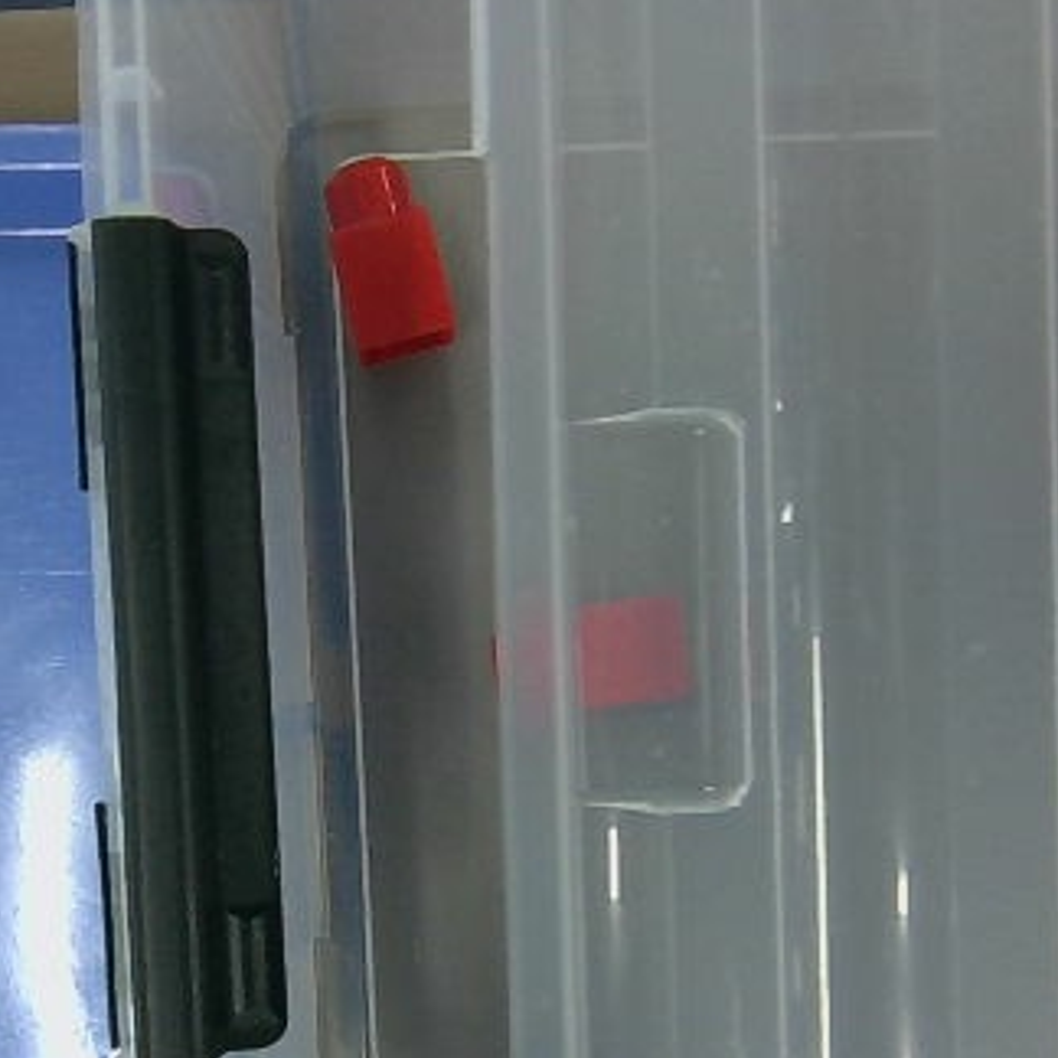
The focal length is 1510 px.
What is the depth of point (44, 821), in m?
0.494
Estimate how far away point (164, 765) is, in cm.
31.9
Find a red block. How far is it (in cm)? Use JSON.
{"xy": [386, 256], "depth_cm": 45.1}
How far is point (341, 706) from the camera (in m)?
0.488
